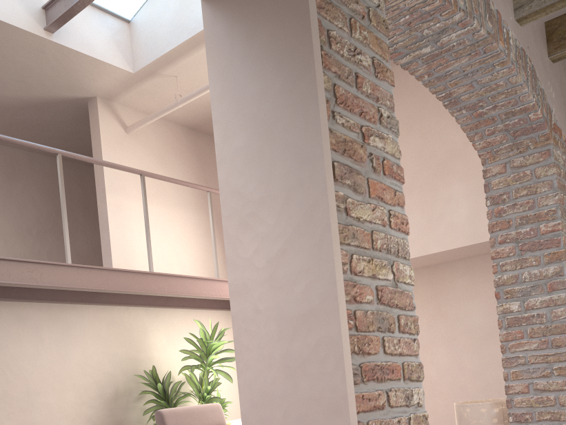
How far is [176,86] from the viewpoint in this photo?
706 cm

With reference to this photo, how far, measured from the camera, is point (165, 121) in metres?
7.78

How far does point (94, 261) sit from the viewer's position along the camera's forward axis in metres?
8.50

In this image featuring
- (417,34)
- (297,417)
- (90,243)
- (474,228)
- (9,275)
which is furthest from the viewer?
(90,243)

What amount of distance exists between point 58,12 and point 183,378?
11.9 ft

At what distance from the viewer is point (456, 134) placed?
649 cm

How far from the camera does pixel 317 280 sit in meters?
1.67

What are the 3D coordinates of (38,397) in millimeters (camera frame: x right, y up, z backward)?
(-2211, -1625, -5432)

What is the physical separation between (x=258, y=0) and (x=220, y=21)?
15 centimetres

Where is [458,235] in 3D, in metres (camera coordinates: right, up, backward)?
(1.73, -0.23, -6.28)

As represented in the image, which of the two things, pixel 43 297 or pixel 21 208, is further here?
pixel 21 208

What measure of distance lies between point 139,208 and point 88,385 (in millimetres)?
2106

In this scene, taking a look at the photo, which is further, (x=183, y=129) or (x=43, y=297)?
(x=183, y=129)

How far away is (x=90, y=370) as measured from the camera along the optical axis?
5917mm

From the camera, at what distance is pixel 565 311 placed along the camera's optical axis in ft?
10.9

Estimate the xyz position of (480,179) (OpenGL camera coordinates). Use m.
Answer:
(1.89, 0.30, -6.24)

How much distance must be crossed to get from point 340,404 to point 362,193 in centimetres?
61

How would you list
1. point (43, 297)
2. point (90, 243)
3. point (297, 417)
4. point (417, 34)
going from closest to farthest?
point (297, 417)
point (417, 34)
point (43, 297)
point (90, 243)

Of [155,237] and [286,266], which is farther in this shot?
[155,237]

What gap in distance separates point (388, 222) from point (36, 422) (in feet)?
15.1

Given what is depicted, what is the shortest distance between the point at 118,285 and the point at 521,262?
3.50 meters

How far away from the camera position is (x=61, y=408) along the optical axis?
5.57 metres

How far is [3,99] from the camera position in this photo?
6.94 m
